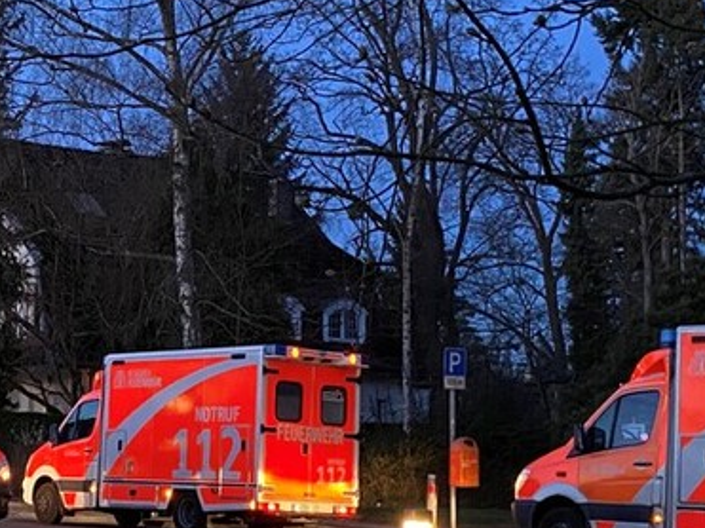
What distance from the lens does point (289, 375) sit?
85.5ft

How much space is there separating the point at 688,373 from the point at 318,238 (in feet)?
80.1

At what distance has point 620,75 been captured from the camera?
742 cm

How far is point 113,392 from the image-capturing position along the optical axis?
92.0ft

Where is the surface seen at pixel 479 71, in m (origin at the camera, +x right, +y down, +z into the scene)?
(0.60, -0.92, 8.19)

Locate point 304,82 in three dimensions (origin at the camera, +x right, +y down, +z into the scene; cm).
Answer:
(-21, -80, 748)

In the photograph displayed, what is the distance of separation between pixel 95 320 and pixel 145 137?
6.44 m

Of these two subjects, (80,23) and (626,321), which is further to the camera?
(626,321)

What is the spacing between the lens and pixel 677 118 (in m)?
5.49

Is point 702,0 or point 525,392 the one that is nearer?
point 702,0

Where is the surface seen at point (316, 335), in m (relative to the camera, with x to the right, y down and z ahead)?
(-1.13, 2.21, 52.64)

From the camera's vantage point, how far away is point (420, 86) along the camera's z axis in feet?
18.8

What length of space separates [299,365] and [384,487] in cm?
806

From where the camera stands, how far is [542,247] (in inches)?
1535

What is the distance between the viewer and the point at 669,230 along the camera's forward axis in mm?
34759

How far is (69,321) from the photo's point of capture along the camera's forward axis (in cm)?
3779

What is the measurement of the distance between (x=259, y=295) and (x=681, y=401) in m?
17.2

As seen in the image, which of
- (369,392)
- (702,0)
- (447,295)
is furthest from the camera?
(369,392)

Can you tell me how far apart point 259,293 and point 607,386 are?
294 inches

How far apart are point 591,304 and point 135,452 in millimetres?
23016

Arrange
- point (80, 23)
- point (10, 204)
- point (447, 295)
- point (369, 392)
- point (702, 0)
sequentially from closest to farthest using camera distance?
point (80, 23), point (702, 0), point (10, 204), point (447, 295), point (369, 392)

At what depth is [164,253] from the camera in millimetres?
36319

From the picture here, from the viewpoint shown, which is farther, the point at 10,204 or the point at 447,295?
the point at 447,295
